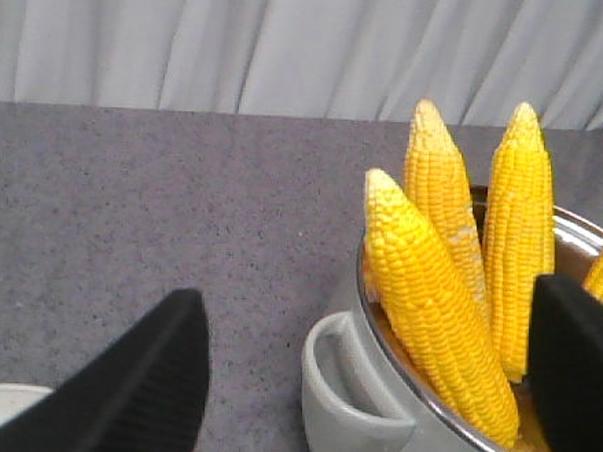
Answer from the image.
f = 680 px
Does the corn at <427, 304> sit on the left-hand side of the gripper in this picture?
No.

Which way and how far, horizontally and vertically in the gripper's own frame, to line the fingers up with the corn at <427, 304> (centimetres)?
Right: 3.3 centimeters, down: 12.5 centimeters.

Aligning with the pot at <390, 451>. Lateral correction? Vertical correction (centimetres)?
Right: 1.3 centimeters, down: 18.8 centimeters.

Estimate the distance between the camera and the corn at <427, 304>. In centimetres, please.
34.5 centimeters.

